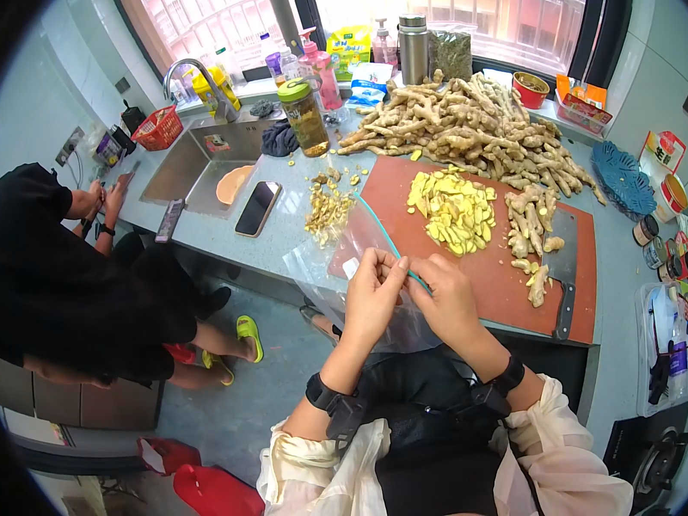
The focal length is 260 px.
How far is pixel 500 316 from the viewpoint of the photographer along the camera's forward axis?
37.9cm

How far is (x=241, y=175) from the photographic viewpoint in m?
0.913

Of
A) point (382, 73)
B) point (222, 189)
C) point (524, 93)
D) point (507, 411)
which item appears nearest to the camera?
point (507, 411)

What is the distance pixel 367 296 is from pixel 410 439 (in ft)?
1.006

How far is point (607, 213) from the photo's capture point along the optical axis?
15.42 inches

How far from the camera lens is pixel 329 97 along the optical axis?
26.15 inches

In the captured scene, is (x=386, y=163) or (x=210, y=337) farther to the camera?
(x=210, y=337)

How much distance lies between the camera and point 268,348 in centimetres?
126.6

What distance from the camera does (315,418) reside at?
302 millimetres

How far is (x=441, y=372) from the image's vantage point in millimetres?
470

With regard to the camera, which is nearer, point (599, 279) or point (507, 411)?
point (507, 411)

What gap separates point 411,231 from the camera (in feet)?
1.576

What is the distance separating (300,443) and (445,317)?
252 millimetres

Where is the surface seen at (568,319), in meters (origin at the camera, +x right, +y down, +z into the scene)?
(0.385, 0.112, 0.323)

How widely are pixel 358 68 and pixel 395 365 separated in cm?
82.7

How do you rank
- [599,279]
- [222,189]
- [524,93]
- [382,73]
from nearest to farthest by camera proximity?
[599,279], [524,93], [382,73], [222,189]

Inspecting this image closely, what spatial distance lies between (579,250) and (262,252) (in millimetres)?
673

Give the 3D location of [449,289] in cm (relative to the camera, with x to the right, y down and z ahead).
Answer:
(12.2, 3.7, 29.0)

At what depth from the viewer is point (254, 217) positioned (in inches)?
22.93

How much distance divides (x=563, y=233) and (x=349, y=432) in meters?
0.522

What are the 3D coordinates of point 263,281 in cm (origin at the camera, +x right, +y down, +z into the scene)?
(-43.5, 12.9, 136.8)

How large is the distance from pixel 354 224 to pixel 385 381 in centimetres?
33.7
